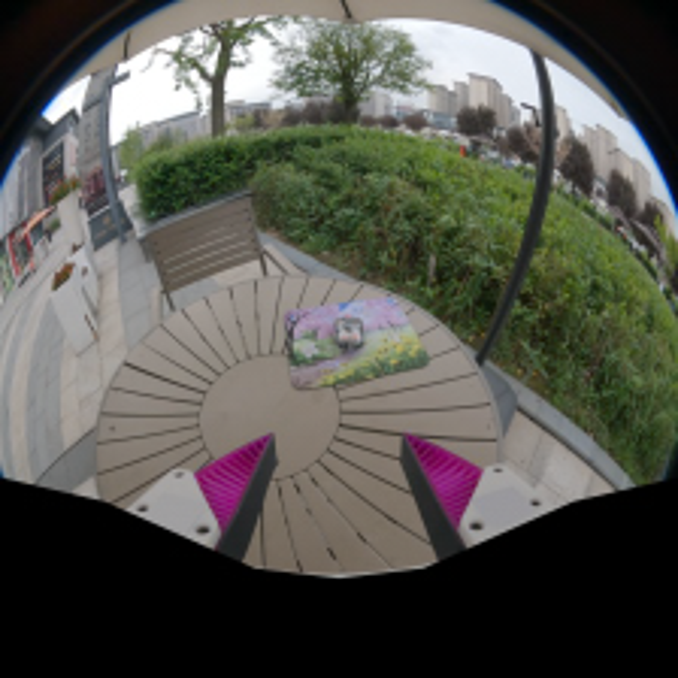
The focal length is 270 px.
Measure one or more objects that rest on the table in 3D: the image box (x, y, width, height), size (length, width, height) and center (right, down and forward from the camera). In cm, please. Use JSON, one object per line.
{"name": "colorful floral mouse pad", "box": [285, 297, 145, 90], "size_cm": [26.7, 21.4, 2.2], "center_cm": [2.6, -1.0, 54.4]}

